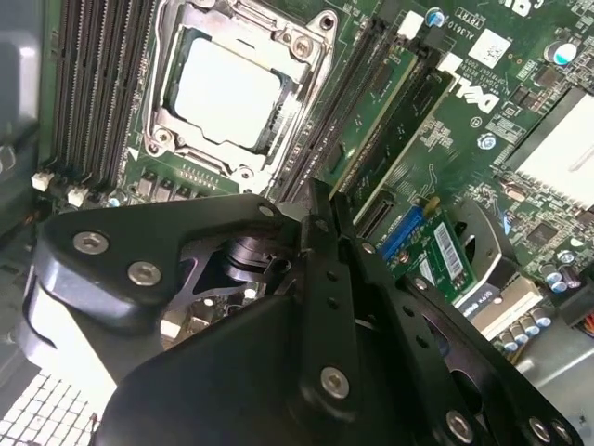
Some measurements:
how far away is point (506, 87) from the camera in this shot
0.162m.

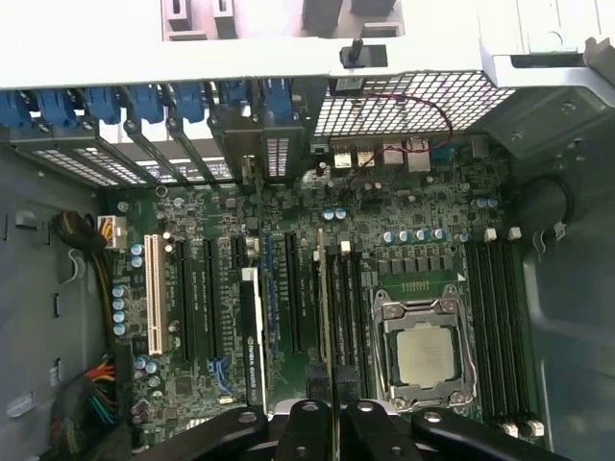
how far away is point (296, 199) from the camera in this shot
0.300m.

